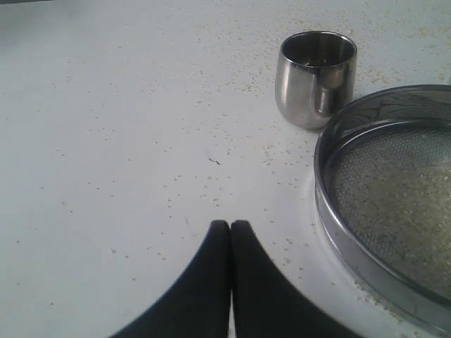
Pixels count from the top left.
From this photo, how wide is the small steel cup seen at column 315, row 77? 6.7 cm
